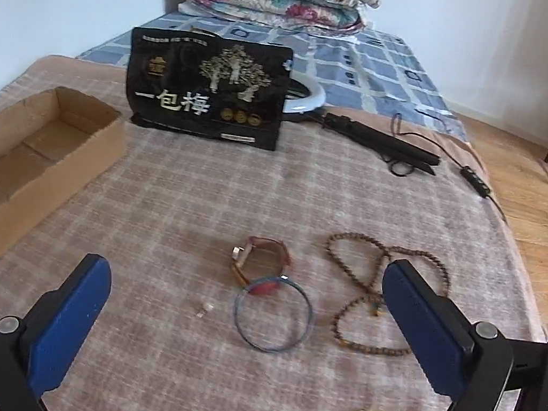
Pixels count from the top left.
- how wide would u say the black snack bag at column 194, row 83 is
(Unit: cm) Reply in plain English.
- The black snack bag at column 194, row 83 is approximately 14.5 cm in width.
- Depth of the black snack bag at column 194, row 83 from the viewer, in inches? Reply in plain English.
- The black snack bag at column 194, row 83 appears at a camera distance of 17.6 in.
